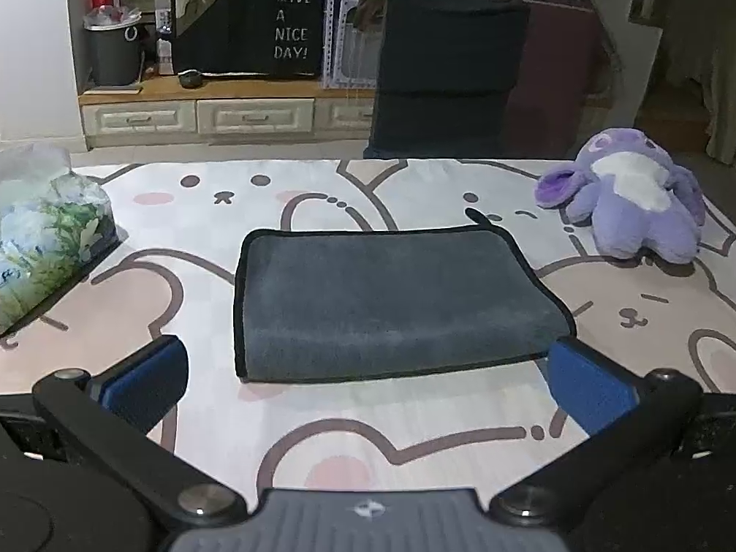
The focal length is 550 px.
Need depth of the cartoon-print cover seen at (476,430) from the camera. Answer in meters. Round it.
The cartoon-print cover seen at (476,430) sits about 0.40 meters away.
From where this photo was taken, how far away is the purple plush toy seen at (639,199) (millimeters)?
About 590 millimeters.
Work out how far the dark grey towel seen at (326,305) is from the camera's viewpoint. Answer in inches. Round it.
Close to 19 inches.
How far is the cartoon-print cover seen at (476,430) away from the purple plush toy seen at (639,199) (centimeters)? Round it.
~36 centimeters
